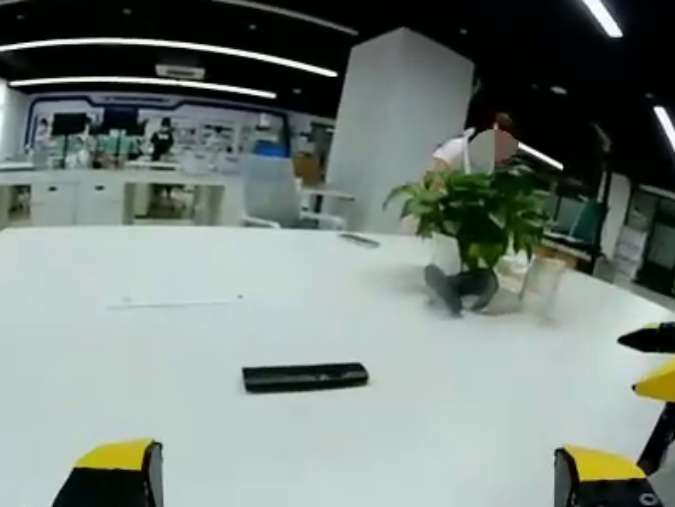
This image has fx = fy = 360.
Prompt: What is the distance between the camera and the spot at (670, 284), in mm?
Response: I'd say 3499 mm.

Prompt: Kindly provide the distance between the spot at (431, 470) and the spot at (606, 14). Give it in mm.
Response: roughly 2579 mm

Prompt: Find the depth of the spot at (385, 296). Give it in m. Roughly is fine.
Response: It's about 0.73 m away.

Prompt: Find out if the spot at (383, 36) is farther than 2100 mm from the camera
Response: yes

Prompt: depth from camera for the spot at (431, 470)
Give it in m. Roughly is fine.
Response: I'd say 0.29 m.

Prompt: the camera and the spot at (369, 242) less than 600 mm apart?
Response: no

